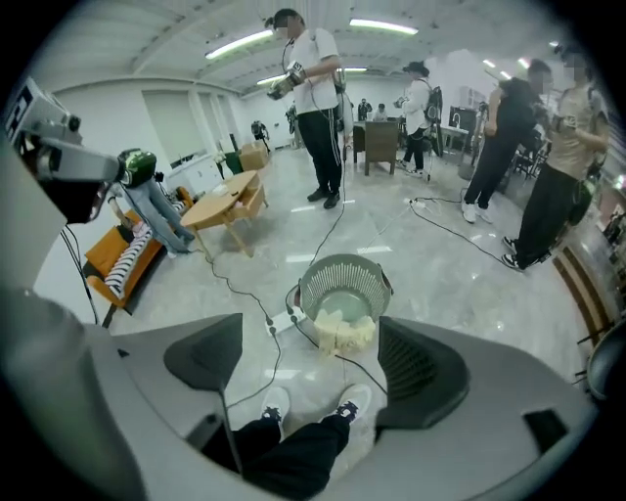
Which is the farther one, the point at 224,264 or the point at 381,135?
the point at 381,135

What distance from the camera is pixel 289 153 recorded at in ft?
14.506

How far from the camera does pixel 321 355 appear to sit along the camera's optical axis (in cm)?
61.1

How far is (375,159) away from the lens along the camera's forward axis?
183.3cm

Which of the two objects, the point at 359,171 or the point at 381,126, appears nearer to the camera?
the point at 381,126

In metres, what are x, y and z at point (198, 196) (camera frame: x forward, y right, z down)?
(2.151, -1.940, -0.858)

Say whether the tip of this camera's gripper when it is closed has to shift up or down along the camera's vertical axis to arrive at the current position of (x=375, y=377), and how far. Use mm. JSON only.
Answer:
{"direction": "down", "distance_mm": 534}

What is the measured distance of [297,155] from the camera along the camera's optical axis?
3946 mm

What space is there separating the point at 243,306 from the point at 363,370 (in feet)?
2.536

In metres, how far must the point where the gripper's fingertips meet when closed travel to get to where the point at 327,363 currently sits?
0.695

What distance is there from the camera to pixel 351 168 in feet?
7.630

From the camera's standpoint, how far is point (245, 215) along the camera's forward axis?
0.971 metres

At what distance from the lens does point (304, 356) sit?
61.7 centimetres

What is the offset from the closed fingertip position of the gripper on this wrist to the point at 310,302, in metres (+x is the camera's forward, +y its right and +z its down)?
(0.565, 0.012, 0.218)

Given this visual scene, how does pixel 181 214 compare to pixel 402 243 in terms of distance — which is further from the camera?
pixel 181 214

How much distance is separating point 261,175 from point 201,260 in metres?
2.419

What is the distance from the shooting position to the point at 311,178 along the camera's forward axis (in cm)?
224.5

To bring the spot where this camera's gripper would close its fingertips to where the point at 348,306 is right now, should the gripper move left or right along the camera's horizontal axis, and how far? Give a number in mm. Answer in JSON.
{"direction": "right", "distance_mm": 219}

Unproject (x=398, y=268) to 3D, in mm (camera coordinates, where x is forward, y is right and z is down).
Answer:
(870, 578, 151)

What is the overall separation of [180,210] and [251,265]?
5.101ft

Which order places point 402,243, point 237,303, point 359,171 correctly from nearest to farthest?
point 237,303
point 402,243
point 359,171

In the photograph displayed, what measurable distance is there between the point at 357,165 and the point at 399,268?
2.209m

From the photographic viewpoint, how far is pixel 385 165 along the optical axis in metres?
2.257

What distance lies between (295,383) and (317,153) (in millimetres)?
1649

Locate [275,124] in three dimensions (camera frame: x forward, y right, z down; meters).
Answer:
(4.604, -1.289, -4.560)

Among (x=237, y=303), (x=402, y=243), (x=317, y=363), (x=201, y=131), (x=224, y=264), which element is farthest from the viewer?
(x=201, y=131)

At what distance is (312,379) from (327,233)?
100.6 centimetres
